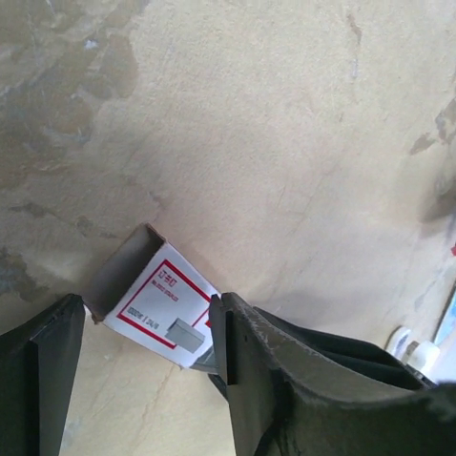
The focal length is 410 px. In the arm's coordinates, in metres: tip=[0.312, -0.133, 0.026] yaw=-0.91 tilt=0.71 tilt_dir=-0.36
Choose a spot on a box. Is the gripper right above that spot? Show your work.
Box: at (146, 295)
Going straight down, the gripper lands at: (132, 283)
Gap right in the image ≈ 0.006 m
Gap up in the image ≈ -0.007 m
Image right, in the arm's axes = (cos(yaw), sin(yaw)) = (cos(-0.91), sin(-0.91)) = (0.614, -0.790)
Image up, in the arm's axes = (-sin(yaw), cos(yaw)) = (0.790, 0.614)
Move = gap right * image right + gap up * image up = 0.006 * (0.614, -0.790) + (-0.007) * (0.790, 0.614) = (-0.002, -0.009) m
Target = tip + move = (0.312, -0.133) + (-0.002, -0.009) = (0.310, -0.142) m
Distance to move = sqrt((-0.002)^2 + (-0.009)^2) = 0.009 m
Lined up (within 0.02 m)? 0.009 < 0.02, so yes
